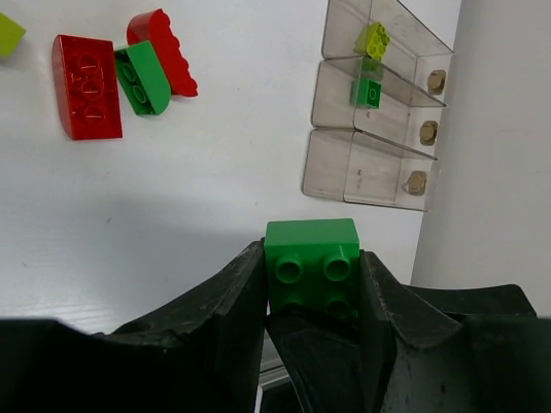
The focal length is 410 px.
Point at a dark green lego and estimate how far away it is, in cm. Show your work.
Location: (312, 260)
Opposite edges: (311, 219), (311, 311)
Size in the image = 311 − 219 = 92 px
Actual size ≈ 3.2 cm
Distance = focal length × actual size ÷ size in the image = 410 × 3.2 ÷ 92 = 14.3 cm
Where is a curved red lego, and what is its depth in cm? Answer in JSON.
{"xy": [165, 48], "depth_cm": 28.4}
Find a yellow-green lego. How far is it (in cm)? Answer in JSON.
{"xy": [372, 39], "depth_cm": 49.6}
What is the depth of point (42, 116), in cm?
25.8
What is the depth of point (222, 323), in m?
0.082
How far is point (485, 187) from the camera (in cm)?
71.8
